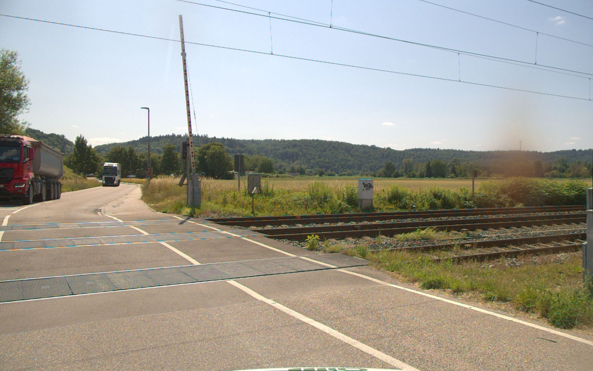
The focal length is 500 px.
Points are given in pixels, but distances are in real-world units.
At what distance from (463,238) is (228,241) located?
22.1ft

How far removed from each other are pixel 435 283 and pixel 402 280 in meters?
0.69

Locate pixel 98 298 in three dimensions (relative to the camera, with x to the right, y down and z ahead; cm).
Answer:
(-273, 149, 671)

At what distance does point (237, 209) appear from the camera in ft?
69.5

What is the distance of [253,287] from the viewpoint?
746 centimetres

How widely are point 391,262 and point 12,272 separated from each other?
6.54 metres

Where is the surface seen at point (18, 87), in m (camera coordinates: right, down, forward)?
(-22.05, -7.03, 38.93)

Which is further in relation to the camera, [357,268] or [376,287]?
[357,268]

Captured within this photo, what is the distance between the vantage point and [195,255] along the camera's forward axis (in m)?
10.2

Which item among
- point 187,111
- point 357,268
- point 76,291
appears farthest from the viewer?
point 187,111

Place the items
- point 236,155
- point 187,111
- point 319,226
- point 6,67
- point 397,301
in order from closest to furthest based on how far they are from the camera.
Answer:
point 397,301 → point 319,226 → point 187,111 → point 236,155 → point 6,67

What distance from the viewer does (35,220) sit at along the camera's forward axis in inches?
680

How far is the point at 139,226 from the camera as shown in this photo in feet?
50.7

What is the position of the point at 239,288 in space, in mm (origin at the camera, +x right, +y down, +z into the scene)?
(-913, 1486, 7333)

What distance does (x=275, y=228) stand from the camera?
15028 mm

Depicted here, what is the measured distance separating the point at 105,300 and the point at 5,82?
125 feet

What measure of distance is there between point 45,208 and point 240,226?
44.1ft

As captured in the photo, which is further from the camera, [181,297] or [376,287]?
[376,287]

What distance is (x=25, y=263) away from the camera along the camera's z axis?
358 inches

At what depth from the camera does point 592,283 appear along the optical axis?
595cm

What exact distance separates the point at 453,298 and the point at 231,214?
14.5m

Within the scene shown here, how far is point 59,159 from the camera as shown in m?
35.3
